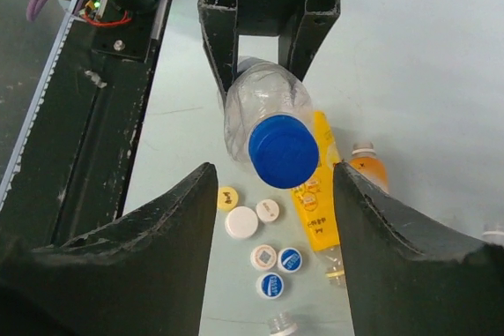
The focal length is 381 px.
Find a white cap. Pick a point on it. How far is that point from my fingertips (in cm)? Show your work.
Where the fingertips would meet: pixel (273, 170), depth ~ 14.9 cm
White cap: pixel (241, 222), depth ~ 46.4 cm
Ahead = object depth - fingertip depth = 46.4 - 14.9 = 31.5 cm
Right of the fingertips ~ -4.0 cm
Down from the fingertips ~ 10.2 cm
Distance = sqrt(ahead**2 + right**2 + down**2) = sqrt(31.5**2 + (-4.0)**2 + 10.2**2) = 33.4 cm
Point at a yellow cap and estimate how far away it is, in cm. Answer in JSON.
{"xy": [228, 197], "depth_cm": 47.2}
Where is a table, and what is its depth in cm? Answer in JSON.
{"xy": [445, 89], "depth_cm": 64.8}
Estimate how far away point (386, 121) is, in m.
0.588
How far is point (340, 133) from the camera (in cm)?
56.0
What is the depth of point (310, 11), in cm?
21.4
